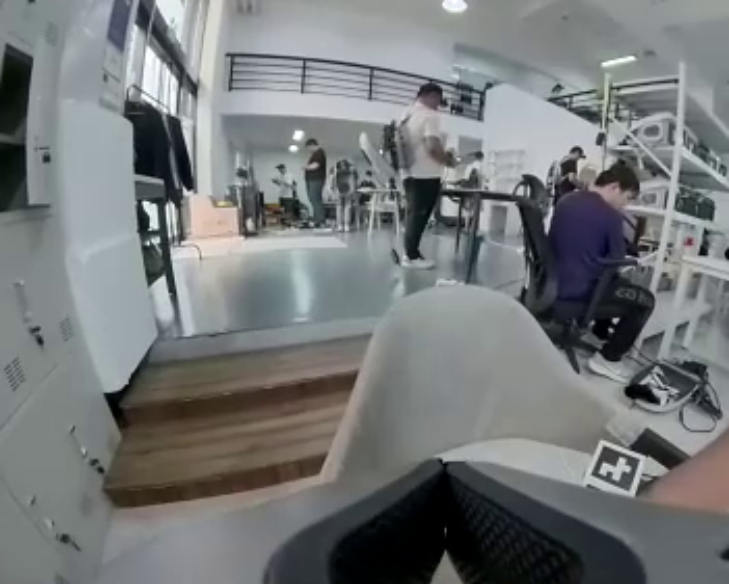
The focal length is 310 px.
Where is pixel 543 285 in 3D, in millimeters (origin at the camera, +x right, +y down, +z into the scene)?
(962, -44, 1520)

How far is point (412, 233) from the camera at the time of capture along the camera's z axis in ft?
8.85

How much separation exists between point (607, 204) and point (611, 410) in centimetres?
157.6

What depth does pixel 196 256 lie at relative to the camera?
133.16 inches

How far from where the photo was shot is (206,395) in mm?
1205

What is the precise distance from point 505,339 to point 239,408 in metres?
1.16

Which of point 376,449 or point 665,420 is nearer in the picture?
point 376,449

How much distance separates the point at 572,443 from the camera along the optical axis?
0.41m

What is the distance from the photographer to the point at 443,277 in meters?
2.44

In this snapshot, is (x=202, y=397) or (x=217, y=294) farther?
(x=217, y=294)

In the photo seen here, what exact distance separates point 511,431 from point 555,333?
1.55 metres

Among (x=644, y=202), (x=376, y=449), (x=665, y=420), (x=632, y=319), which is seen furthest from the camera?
(x=644, y=202)

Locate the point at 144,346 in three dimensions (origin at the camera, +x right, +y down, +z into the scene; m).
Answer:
(-1.005, 0.227, 1.326)

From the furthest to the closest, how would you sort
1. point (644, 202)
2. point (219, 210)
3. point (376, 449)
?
point (219, 210)
point (644, 202)
point (376, 449)

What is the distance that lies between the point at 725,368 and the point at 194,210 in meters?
6.16

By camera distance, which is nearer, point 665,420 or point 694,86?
point 665,420

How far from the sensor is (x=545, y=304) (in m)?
1.50

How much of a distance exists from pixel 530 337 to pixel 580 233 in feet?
4.38

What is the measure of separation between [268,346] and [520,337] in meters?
1.37

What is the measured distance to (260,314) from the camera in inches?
69.44

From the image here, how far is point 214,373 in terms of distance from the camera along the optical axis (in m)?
1.36

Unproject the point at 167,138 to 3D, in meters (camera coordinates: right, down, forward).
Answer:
(-1.559, -1.176, 2.217)

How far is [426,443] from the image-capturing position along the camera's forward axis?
448 mm
